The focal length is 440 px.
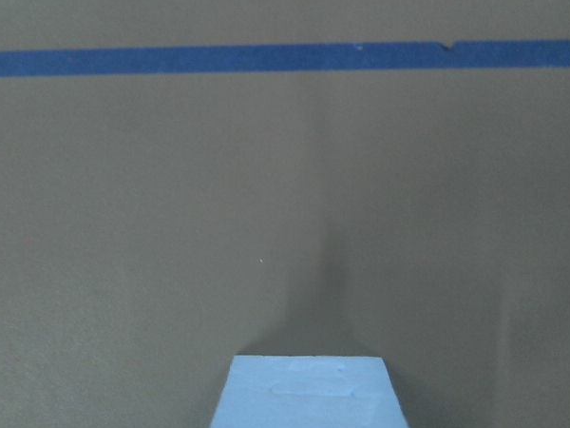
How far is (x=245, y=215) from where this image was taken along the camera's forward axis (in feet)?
0.58

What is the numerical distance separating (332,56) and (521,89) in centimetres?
7.2

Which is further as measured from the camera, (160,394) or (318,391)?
(160,394)

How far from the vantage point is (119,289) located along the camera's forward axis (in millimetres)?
182

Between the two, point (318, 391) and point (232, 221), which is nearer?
point (318, 391)

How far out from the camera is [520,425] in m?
0.18

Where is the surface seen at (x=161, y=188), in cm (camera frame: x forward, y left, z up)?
(17.7, 5.0, 1.0)

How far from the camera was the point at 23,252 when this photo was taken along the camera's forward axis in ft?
0.60

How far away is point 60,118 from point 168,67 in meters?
0.05

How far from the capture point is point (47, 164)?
18.0cm

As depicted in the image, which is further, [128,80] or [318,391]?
[128,80]

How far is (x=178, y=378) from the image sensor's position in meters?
0.18

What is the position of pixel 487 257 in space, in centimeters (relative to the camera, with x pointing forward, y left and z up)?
(17.3, -7.9, -1.7)

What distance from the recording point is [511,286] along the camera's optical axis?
173mm

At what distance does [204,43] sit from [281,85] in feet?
0.11

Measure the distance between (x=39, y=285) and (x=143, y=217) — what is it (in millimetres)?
55

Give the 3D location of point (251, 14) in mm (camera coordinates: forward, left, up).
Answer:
(170, 13, 77)

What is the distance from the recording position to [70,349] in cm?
18.6

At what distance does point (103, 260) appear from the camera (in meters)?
0.18

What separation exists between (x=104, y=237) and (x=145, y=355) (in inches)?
2.06

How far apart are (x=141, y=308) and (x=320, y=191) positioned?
3.49 inches
